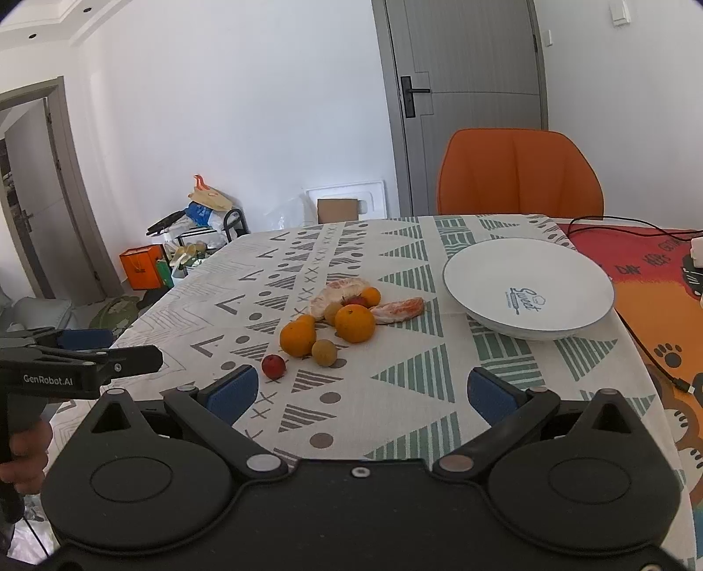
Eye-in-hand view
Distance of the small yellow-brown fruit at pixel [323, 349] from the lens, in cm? 31.8 cm
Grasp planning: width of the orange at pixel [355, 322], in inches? 1.6 in
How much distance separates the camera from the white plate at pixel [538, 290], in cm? 36.5 cm
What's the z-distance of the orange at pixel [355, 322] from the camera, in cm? 33.4 cm
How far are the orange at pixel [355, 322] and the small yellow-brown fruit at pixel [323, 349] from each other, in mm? 43 mm
